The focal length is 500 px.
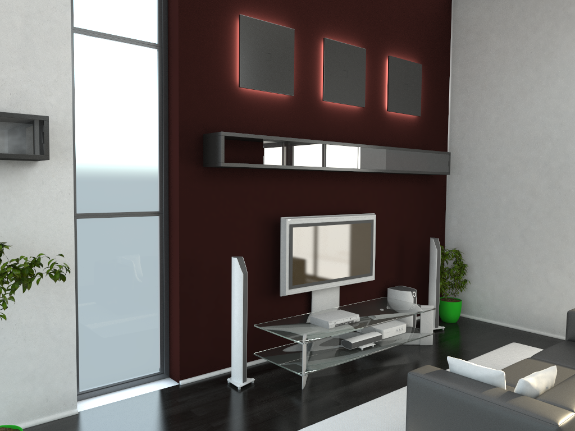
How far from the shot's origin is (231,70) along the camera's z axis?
15.5ft

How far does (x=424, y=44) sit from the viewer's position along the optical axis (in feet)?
21.8

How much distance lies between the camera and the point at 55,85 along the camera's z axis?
147 inches

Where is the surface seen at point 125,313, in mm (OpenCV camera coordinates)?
(-1431, 866, 4400)

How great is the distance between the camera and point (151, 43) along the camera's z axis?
4418mm

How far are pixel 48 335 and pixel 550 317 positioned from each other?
5.57 m

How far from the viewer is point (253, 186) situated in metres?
4.96

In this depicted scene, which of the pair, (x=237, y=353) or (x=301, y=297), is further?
(x=301, y=297)

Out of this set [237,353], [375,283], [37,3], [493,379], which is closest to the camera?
[493,379]

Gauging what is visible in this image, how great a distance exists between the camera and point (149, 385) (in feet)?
14.8

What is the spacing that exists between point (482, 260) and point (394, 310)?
191 centimetres

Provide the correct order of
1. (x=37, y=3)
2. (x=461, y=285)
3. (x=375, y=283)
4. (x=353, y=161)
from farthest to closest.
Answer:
(x=461, y=285), (x=375, y=283), (x=353, y=161), (x=37, y=3)

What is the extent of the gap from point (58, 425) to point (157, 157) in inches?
90.9

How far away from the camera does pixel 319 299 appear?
5528 mm

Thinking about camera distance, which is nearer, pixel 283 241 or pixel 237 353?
pixel 237 353

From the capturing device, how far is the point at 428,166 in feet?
20.8

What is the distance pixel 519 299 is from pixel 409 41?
3.62 meters

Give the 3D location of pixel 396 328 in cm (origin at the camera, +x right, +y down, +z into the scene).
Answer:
(123, 127, 561)

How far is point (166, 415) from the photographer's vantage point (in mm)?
3921

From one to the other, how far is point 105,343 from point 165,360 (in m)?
0.62

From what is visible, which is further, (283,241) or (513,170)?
(513,170)

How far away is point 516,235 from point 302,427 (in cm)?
411

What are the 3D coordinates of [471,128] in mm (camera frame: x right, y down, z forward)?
(2530, -1190, 6829)
